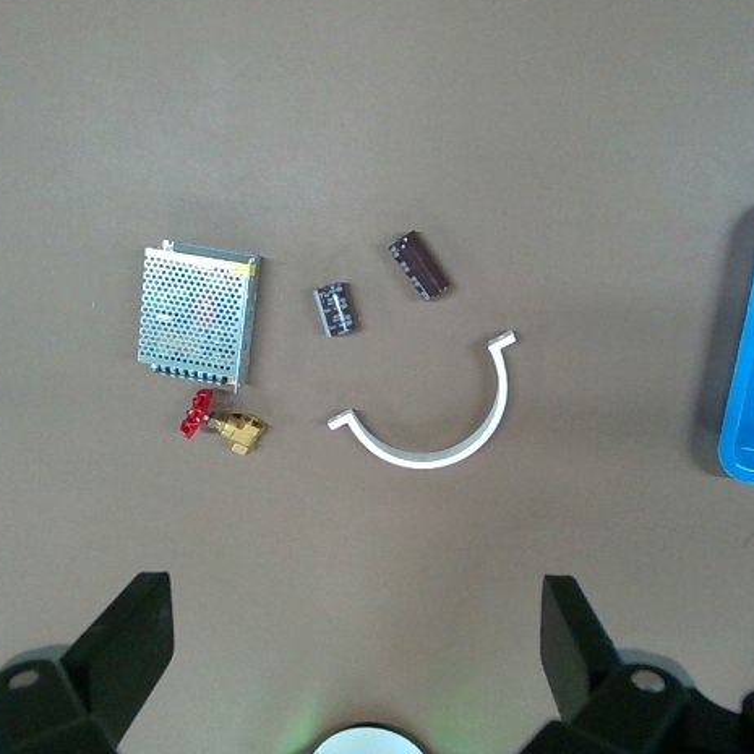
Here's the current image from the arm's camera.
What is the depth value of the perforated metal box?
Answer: 58.1 centimeters
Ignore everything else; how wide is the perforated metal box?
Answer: 10.3 centimeters
